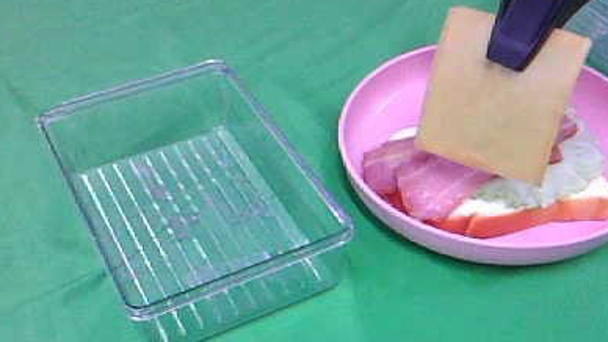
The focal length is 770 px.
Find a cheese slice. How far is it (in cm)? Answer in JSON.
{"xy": [489, 113], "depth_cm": 45.2}
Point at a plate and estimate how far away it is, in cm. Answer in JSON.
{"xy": [384, 104], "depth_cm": 56.1}
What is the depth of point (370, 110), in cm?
55.1
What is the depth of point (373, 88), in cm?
55.5
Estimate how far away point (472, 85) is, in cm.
45.0
